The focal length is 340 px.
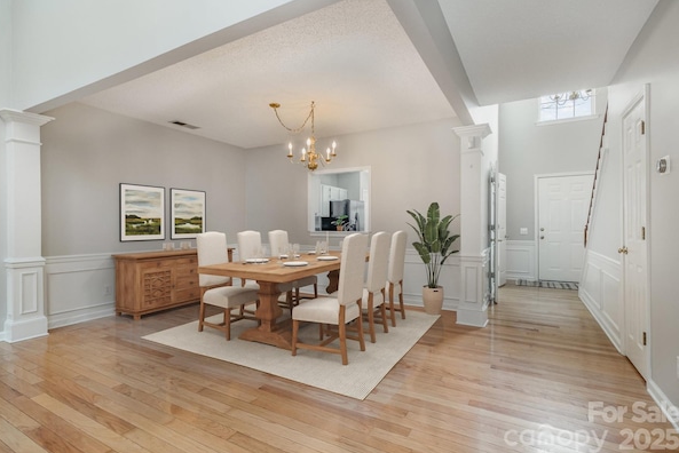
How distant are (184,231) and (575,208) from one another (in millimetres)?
7031

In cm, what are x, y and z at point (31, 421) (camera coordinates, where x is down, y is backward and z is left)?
(118, -205, 186)

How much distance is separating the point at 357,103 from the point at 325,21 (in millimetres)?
1730

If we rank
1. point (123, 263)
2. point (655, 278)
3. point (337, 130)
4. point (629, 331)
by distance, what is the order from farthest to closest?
point (337, 130) > point (123, 263) > point (629, 331) > point (655, 278)

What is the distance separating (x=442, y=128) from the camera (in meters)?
4.86

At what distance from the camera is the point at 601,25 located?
244 cm

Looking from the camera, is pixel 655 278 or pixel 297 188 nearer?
pixel 655 278

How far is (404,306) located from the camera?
4.95 metres

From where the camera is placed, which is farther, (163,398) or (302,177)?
(302,177)

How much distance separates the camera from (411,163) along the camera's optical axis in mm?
5091

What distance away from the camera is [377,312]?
436cm

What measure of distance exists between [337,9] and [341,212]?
14.1 feet

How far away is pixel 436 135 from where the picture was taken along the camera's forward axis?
489cm

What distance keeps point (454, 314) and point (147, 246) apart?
4457 mm

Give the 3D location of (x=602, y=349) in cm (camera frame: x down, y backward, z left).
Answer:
(115, -316, -246)

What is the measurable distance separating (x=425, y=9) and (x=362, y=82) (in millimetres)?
1727

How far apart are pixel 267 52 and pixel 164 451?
2.94 meters

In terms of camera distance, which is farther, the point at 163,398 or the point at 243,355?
the point at 243,355

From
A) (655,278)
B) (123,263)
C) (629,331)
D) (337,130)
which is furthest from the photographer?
(337,130)

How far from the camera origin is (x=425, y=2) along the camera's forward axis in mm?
1899

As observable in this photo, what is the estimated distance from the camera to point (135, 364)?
2876mm

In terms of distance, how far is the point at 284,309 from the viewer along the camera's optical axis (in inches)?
186

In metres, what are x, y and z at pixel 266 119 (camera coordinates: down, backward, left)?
(-1.53, -4.82, 1.05)
